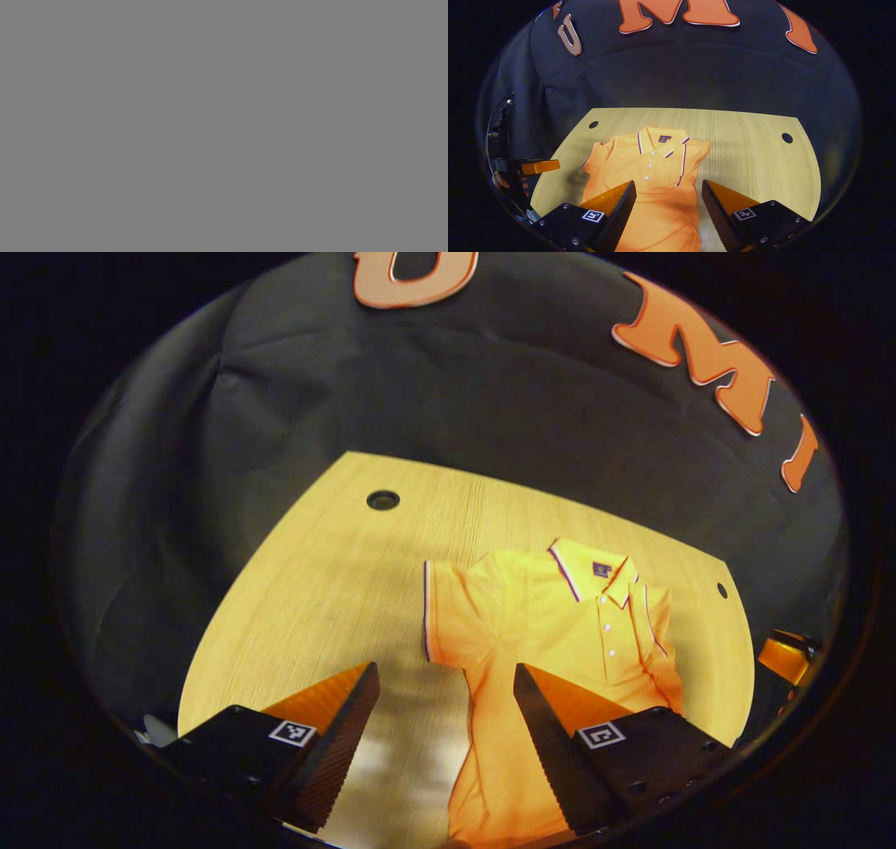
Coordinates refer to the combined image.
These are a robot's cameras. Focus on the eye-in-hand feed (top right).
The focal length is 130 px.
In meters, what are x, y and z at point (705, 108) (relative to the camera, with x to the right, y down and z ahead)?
(0.140, -0.083, 0.535)

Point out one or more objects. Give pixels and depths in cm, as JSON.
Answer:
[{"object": "shirt", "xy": [656, 171], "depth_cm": 32.2}, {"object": "table", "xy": [750, 159], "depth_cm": 32.0}]

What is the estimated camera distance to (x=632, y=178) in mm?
308

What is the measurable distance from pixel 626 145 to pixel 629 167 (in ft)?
0.36

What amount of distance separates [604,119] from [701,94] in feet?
1.54

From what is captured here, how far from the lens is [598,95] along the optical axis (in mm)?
597

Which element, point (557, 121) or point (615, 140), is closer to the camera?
point (615, 140)

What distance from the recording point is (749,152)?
1.115 feet

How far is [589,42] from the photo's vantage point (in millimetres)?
333

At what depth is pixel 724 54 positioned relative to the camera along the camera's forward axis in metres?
0.32

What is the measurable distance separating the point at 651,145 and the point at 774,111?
525mm

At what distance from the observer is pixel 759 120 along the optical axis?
1.451 feet

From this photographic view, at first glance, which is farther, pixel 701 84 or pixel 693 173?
pixel 701 84

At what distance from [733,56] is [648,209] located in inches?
20.44

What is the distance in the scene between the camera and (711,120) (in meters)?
0.48

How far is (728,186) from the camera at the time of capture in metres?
0.27

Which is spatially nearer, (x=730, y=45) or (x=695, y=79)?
(x=730, y=45)

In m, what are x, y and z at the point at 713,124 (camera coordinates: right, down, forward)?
(0.152, -0.006, 0.460)
